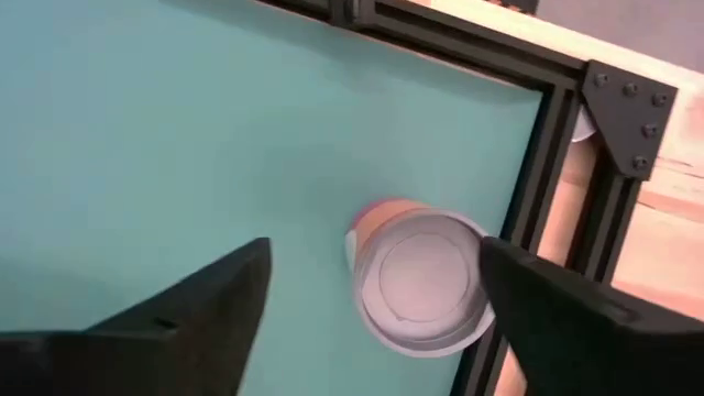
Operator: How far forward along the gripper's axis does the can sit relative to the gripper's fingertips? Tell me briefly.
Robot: About 4.2 cm.
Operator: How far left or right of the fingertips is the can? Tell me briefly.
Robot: Close to 1.6 cm to the right.
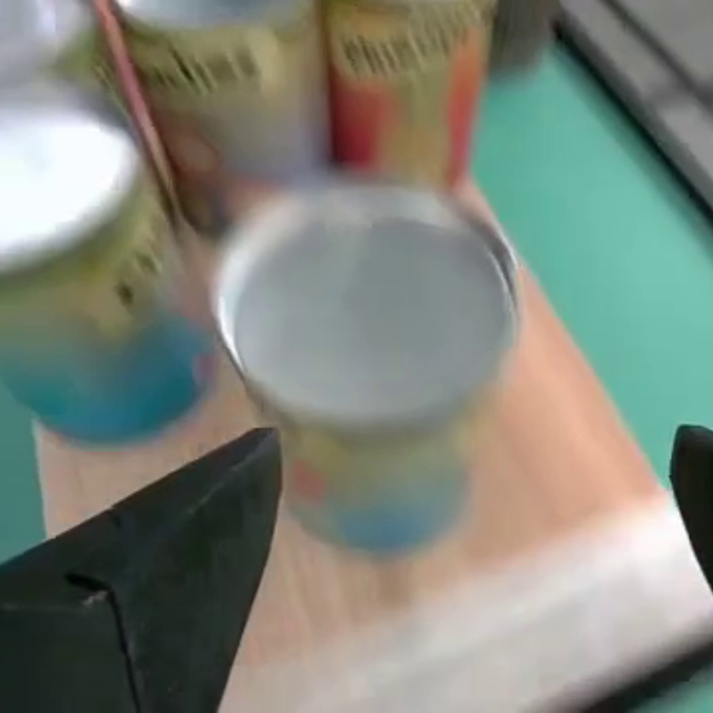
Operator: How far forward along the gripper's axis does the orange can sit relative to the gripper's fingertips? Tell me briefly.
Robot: About 14.4 cm.
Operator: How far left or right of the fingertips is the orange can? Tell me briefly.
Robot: Close to 1.9 cm to the left.
